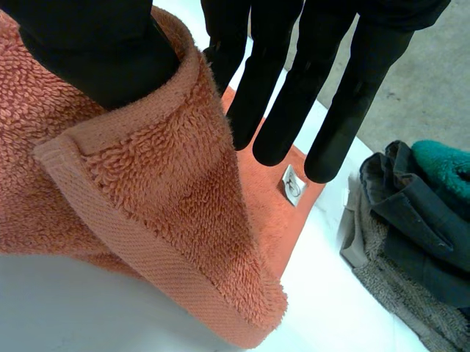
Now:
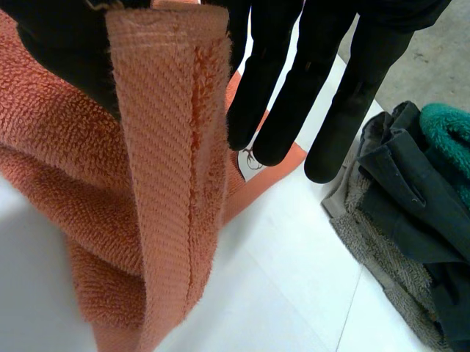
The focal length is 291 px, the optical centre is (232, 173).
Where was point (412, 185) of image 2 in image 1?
[435, 229]
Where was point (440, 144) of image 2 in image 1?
[453, 185]
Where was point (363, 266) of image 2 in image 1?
[395, 315]
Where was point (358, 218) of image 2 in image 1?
[381, 265]
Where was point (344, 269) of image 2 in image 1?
[378, 322]
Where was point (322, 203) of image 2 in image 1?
[341, 253]
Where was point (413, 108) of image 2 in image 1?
[405, 147]
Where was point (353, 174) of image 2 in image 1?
[364, 218]
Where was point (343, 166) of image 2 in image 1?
[349, 210]
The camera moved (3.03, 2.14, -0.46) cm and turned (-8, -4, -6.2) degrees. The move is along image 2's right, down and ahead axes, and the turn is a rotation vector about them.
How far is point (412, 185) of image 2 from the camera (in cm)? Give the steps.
Same point in image 1: (435, 229)
Lens distortion: small
With the camera's turn undone = (435, 229) rotated by (8, 4, 6.2) degrees = (456, 213)
Shift in x = 456 - 412 = 44 px
Pixels from centre = 456 - 232 = 224 px
Depth = (focal length × move right - pixels from centre × move ahead) / shift = (291 × 3.03 - 224 × (-0.46)) / 44 = (881.73 - (-103.04)) / 44 = 984.77 / 44 = 22.4 cm
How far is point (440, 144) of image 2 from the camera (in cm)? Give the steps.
Same point in image 1: (453, 185)
Lens distortion: small
With the camera's turn undone = (453, 185) rotated by (8, 4, 6.2) degrees = (486, 170)
Shift in x = 486 - 440 = 46 px
Pixels from centre = 486 - 232 = 254 px
Depth = (focal length × move right - pixels from centre × move ahead) / shift = (291 × 3.03 - 254 × (-0.46)) / 46 = (881.73 - (-116.84)) / 46 = 998.57 / 46 = 21.7 cm
